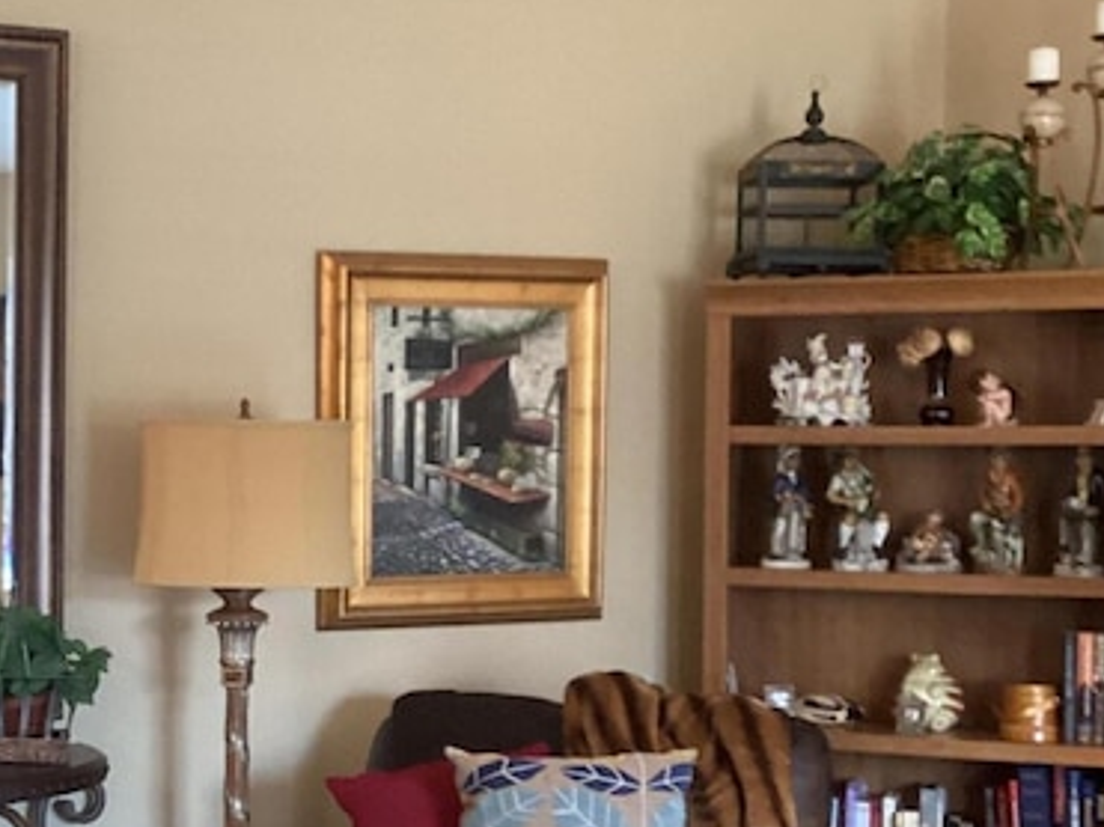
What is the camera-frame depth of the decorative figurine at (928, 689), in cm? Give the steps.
Edge pixels: (931, 652), (931, 737)
Actual size across the view ≈ 17.4 cm
Size in the image = 737 - 652 = 85 px
Focal length ≈ 2250 px
Depth = focal length · actual size / size in the image = 2250 · 17.4 / 85 = 460.6 cm
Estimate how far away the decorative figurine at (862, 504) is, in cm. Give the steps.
Edge pixels: (851, 452), (862, 572)
Actual size across the view ≈ 25.3 cm
Size in the image = √((862 - 851)² + (572 - 452)²) = 121 px
Depth = focal length · actual size / size in the image = 2250 · 25.3 / 121 = 470.5 cm
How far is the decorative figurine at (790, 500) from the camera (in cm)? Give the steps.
Edge pixels: (791, 446), (785, 569)
Actual size across the view ≈ 26.0 cm
Size in the image = √((791 - 785)² + (569 - 446)²) = 123 px
Depth = focal length · actual size / size in the image = 2250 · 26.0 / 123 = 475.6 cm
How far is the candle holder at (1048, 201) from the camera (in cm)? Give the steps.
Edge pixels: (1039, 64), (1064, 264)
Actual size across the view ≈ 40.9 cm
Size in the image = √((1064 - 1039)² + (264 - 64)²) = 202 px
Depth = focal length · actual size / size in the image = 2250 · 40.9 / 202 = 455.6 cm
